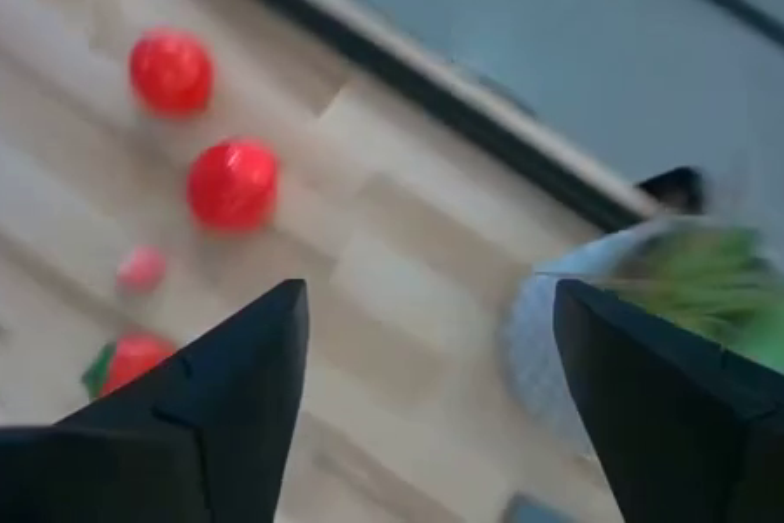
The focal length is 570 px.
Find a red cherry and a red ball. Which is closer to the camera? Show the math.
Red cherry: at (141, 351), depth ≈ 32.3 cm
Red ball: at (169, 60), depth ≈ 35.9 cm
Depths: 32.3 < 35.9
Answer: red cherry
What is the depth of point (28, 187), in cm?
36.9
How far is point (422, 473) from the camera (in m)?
0.361
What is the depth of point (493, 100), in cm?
42.1
